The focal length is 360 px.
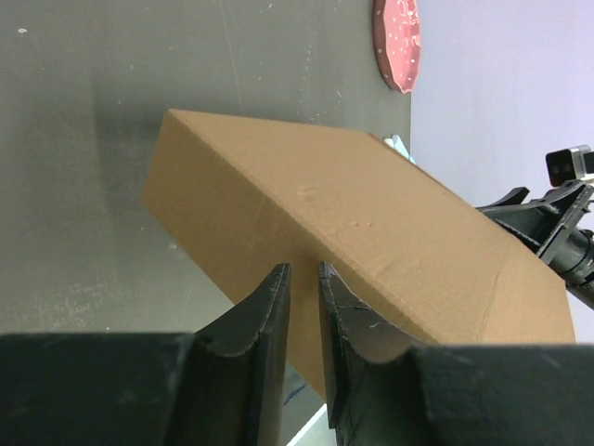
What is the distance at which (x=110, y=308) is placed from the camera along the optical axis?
0.806ft

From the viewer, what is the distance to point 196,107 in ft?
0.967

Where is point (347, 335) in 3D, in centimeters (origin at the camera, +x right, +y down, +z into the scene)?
(1.0, 2.3, 7.6)

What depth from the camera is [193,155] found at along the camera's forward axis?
0.179 m

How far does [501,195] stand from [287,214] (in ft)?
2.322

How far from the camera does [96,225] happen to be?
9.20 inches

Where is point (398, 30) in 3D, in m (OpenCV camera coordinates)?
(0.173, -0.345, 0.641)

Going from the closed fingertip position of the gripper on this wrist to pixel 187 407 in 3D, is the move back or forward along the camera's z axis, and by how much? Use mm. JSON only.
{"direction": "back", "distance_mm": 115}

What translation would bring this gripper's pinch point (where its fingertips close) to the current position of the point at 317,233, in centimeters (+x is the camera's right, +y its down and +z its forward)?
(0.6, -1.5, 0.3)

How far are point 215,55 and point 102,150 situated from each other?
0.134 metres

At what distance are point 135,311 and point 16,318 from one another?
0.073m

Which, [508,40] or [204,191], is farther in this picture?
[508,40]

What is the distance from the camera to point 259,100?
1.180 ft

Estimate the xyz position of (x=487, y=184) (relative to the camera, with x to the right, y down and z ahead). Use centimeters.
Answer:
(38.3, -8.1, 74.2)

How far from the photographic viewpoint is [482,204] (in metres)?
0.753

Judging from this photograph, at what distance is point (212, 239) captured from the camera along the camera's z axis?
17.7 centimetres

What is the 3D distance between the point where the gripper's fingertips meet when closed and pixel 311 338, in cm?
2.9

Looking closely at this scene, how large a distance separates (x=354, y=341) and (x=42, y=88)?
228 millimetres

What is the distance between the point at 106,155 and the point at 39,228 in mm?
60

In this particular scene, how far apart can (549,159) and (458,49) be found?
438 millimetres

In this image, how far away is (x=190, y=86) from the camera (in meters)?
0.289

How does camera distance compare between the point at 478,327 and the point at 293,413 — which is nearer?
the point at 478,327

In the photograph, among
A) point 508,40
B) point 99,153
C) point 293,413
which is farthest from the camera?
point 508,40

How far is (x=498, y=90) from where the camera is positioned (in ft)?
2.341

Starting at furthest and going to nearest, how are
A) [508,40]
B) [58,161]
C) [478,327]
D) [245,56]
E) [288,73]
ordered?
[508,40] > [288,73] > [245,56] > [58,161] > [478,327]

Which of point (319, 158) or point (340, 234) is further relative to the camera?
point (319, 158)

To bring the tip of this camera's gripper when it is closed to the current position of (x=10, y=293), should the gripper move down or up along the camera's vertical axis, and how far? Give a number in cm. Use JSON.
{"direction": "down", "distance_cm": 1.9}
